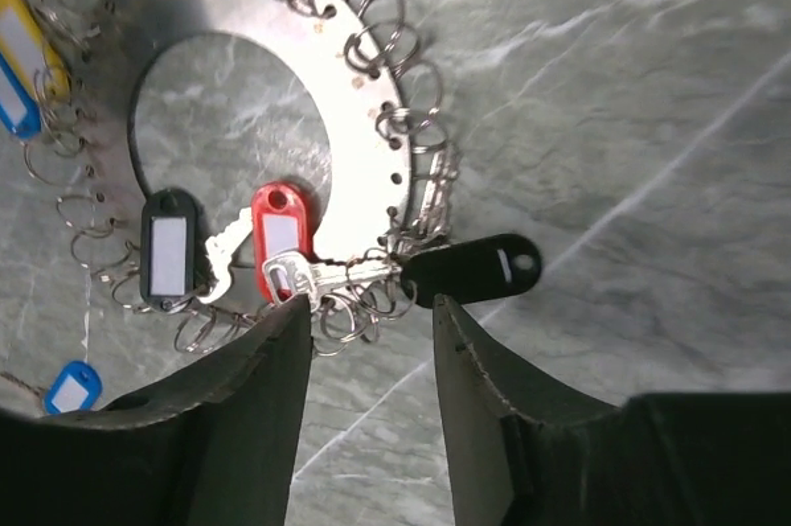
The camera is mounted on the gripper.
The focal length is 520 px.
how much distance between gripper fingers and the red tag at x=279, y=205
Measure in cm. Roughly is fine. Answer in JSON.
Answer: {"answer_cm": 6}
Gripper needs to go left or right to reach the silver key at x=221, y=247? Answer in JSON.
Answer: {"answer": "left"}
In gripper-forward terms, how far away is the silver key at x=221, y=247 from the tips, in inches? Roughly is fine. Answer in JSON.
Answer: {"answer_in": 2}
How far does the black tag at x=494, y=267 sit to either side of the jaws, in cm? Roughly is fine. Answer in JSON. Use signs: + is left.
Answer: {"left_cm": -4}
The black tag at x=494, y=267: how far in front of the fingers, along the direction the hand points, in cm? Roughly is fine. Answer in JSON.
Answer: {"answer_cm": 2}
